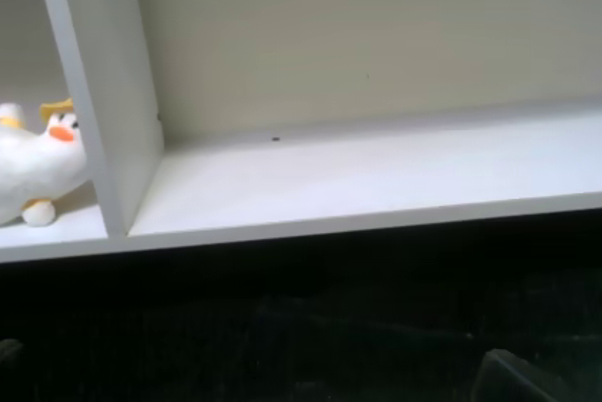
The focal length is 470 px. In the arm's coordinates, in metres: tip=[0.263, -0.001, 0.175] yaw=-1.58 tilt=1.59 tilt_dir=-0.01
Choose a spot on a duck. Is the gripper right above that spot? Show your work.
Duck: pixel (6, 168)
Spot straight below the gripper: below the picture
Gap right in the picture ≈ -0.176 m
Gap up in the picture ≈ 0.217 m
Picture right, in the arm's axes = (cos(yaw), sin(yaw)) = (cos(-1.58), sin(-1.58)) = (-0.009, -1.000)
Picture up, in the arm's axes = (-sin(yaw), cos(yaw)) = (1.000, -0.009)
Move = gap right * picture right + gap up * picture up = -0.176 * (-0.009, -1.000) + 0.217 * (1.000, -0.009) = (0.219, 0.174) m
Target = tip + move = (0.263, -0.001) + (0.219, 0.174) = (0.482, 0.173) m
Length of the move = sqrt(0.219^2 + 0.174^2) = 0.280 m
Lined up (within 0.02 m)? 0.280 >= 0.02, so no
